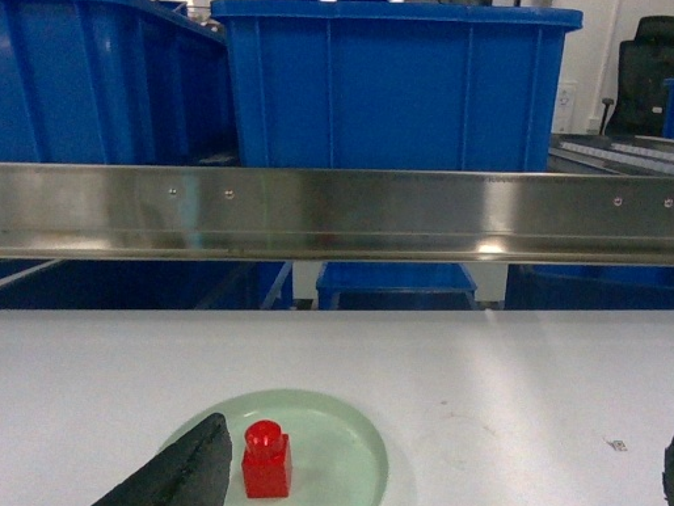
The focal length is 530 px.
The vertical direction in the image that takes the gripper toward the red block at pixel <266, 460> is down.
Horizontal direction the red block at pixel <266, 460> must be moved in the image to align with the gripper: right.
